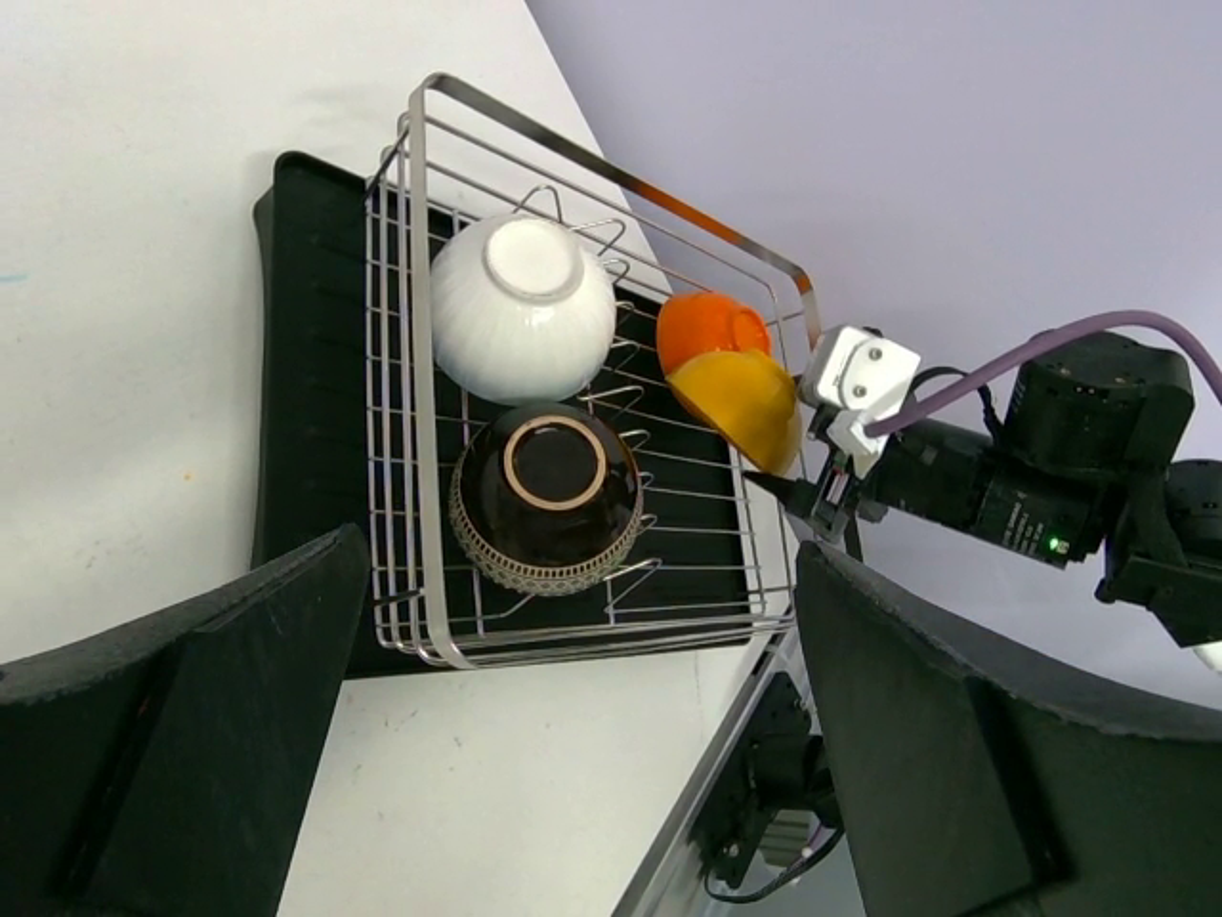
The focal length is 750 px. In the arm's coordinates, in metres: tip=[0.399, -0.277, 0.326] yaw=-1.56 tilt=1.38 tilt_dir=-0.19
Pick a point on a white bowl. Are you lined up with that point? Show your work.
White bowl: pixel (524, 297)
Where the gripper would land, going straight down: (132, 684)
Gap right in the picture ≈ 0.102 m
Gap up in the picture ≈ 0.198 m
Picture right, in the arm's axes = (cos(yaw), sin(yaw)) = (cos(-1.56), sin(-1.56)) = (0.011, -1.000)
Picture up, in the arm's axes = (-sin(yaw), cos(yaw)) = (1.000, 0.011)
Move = gap right × picture right + gap up × picture up = 0.102 × (0.011, -1.000) + 0.198 × (1.000, 0.011) = (0.199, -0.100) m
New position = tip + move = (0.399, -0.277) + (0.199, -0.100) = (0.598, -0.377) m
Distance to move = √(0.199² + (-0.100)²) = 0.223 m
Lined up (within 0.02 m)? 0.223 ≥ 0.02, so no
